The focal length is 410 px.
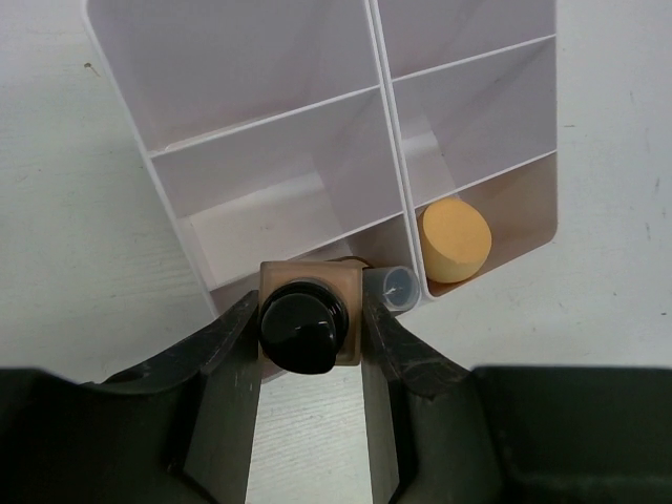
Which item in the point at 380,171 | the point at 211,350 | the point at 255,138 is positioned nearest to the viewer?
the point at 211,350

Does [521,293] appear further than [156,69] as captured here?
Yes

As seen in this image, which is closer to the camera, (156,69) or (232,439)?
(232,439)

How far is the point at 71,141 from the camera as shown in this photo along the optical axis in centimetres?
24.1

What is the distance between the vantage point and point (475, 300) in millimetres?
296

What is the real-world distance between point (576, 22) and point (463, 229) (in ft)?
0.886

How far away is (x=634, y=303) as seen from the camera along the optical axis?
13.05 inches

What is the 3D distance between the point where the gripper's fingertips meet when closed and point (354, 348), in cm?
2.7

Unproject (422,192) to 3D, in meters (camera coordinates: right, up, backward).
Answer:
(0.066, 0.044, -0.289)

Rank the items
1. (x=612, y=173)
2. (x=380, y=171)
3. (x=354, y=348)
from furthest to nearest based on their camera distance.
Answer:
(x=612, y=173)
(x=380, y=171)
(x=354, y=348)

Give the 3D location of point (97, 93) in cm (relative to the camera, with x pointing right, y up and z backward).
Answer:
(-13.9, 9.8, -24.6)

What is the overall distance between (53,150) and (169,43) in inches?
5.07

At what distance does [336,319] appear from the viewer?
4.76 inches

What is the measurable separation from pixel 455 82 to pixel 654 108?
278 millimetres

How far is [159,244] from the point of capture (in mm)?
248

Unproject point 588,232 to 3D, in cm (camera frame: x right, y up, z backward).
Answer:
(20.9, 1.9, -32.7)

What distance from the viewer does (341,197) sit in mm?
250

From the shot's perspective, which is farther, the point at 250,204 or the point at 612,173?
the point at 612,173

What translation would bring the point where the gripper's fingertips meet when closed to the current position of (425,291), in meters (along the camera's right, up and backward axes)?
(0.054, -0.001, -0.055)

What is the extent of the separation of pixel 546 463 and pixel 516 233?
0.247 metres

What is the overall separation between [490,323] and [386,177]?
0.542 ft

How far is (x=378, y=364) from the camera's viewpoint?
0.090m

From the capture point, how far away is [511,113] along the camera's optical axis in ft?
0.752

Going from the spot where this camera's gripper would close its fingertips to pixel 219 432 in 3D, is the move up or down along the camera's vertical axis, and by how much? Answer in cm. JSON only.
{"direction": "down", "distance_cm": 2.0}

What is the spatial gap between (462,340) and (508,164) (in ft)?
0.408

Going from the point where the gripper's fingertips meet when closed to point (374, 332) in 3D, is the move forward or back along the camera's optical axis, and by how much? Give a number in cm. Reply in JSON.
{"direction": "back", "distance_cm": 4.4}

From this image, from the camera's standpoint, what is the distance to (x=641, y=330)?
331mm
